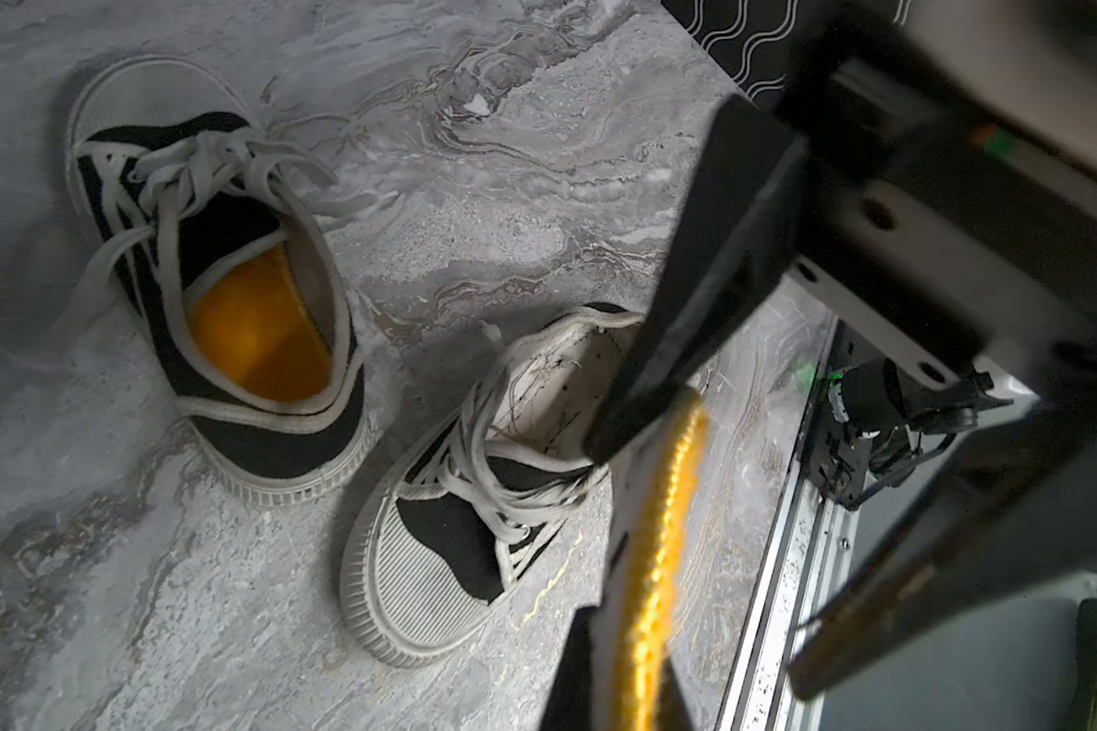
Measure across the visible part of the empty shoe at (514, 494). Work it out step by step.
Real span ≈ 9.0 cm
Edge pixels: (436, 429), (559, 531)
Apparent span = √((559 - 436)² + (531 - 429)²) = 160 px
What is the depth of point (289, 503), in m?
0.270
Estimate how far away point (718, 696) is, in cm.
37.8
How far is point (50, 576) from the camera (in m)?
0.237
